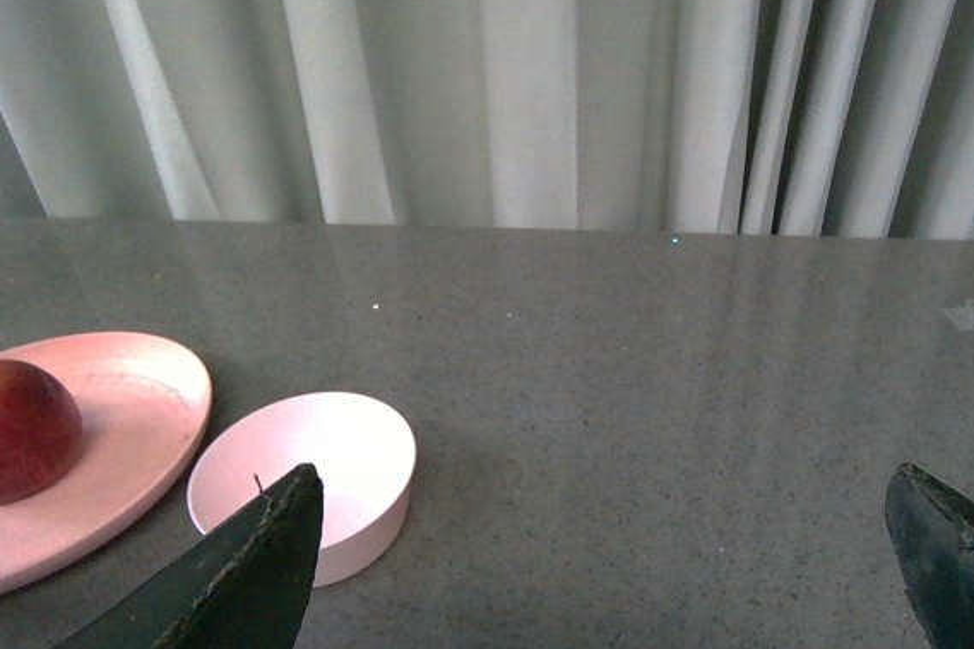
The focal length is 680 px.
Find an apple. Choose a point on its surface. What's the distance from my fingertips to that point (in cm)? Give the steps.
Where the fingertips would meet: at (601, 483), depth ≈ 10.0 cm
Apple: at (33, 427), depth ≈ 38.8 cm
Ahead = object depth − fingertip depth = 38.8 − 10.0 = 28.8 cm
Right of the fingertips ≈ -30.4 cm
Down from the fingertips ≈ 3.3 cm
Total distance = √(ahead² + right² + down²) = √(28.8² + (-30.4)² + 3.3²) = 42.0 cm
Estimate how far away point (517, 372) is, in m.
0.511
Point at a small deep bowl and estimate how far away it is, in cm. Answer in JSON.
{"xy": [363, 459], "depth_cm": 41.7}
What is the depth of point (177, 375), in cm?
48.7
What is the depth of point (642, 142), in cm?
67.7
